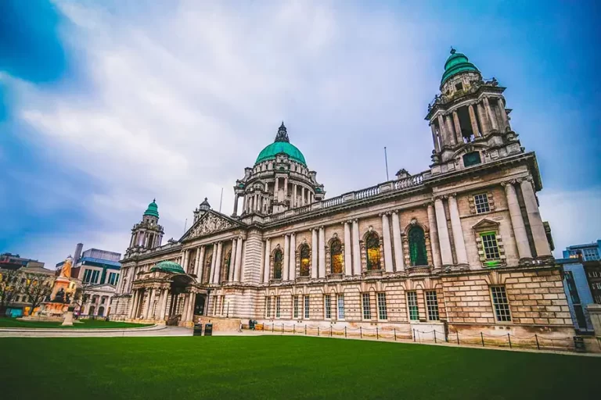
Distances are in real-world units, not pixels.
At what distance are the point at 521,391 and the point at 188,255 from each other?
46.0 m

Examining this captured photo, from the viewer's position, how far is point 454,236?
2392 centimetres

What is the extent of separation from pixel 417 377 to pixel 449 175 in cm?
2035

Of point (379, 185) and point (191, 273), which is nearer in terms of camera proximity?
point (379, 185)

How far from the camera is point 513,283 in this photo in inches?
808

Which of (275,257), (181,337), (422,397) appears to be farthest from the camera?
(275,257)

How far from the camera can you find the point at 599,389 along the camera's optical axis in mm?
7715

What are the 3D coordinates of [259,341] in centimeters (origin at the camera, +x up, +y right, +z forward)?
(-909, -264, 1944)

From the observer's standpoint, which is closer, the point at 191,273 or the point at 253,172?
the point at 191,273

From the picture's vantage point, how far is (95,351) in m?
12.1

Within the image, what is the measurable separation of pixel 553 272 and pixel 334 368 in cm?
1787

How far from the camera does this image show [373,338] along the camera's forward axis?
25141mm

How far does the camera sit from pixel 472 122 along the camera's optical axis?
27797 millimetres

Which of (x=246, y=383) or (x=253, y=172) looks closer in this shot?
(x=246, y=383)

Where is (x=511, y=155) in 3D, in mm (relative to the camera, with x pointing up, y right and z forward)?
(3430, 16078, 23031)

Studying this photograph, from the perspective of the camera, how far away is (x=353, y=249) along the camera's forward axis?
30.8 m

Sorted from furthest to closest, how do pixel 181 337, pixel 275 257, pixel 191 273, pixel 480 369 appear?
pixel 191 273
pixel 275 257
pixel 181 337
pixel 480 369

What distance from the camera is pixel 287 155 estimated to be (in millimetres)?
61531

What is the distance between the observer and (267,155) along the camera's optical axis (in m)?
65.1

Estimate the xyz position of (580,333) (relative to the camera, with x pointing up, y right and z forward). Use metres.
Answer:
(-8.68, 18.20, 19.66)

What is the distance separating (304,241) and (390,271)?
11480 mm

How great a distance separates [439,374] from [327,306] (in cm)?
2263

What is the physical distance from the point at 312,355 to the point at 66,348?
1040 cm
